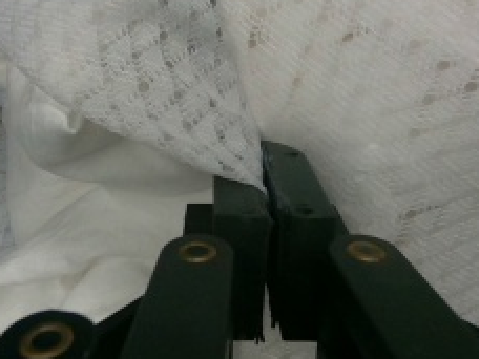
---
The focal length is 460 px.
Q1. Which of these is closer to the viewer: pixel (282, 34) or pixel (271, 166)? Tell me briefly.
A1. Comparing pixel (282, 34) with pixel (271, 166), the nearer to the camera is pixel (271, 166).

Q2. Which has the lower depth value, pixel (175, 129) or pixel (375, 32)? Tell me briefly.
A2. Between pixel (175, 129) and pixel (375, 32), the one closer to the camera is pixel (175, 129).

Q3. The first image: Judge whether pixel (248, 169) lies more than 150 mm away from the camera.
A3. No.

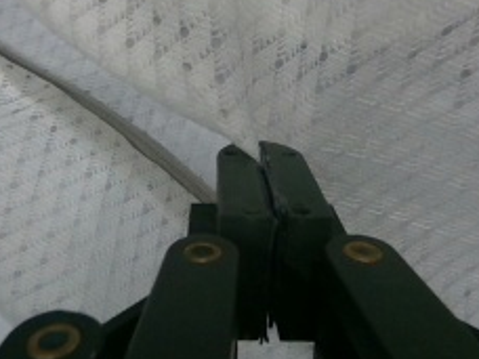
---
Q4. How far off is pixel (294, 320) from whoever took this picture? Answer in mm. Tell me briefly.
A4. Pixel (294, 320) has a depth from the camera of 83 mm.

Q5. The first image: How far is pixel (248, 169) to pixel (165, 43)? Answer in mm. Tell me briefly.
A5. Straight-line distance, pixel (248, 169) to pixel (165, 43): 30 mm.

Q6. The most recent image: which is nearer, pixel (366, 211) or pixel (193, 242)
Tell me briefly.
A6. Between pixel (366, 211) and pixel (193, 242), the one closer to the camera is pixel (193, 242).

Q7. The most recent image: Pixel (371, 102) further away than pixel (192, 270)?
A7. Yes.

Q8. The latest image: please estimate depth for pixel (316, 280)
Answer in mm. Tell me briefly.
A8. Seen from the camera, pixel (316, 280) lies at a depth of 82 mm.

